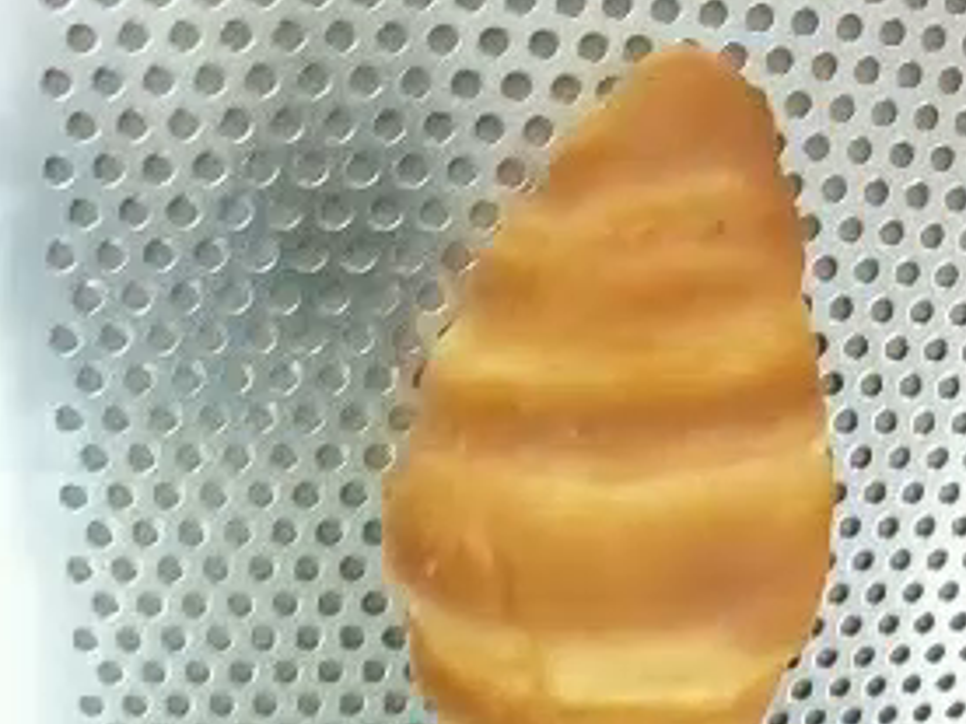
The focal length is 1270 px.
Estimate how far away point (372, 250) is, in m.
0.204
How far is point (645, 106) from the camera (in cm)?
17.6
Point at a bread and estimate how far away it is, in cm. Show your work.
Pixel: (614, 487)
Edges: (416, 403), (827, 531)
Size in pixels = √((827 − 416)² + (531 − 403)²) = 430 px
True size ≈ 6.4 cm
Depth = focal length × true size ÷ size in pixels = 1270 × 6.4 ÷ 430 = 18.9 cm
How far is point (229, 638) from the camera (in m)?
0.226
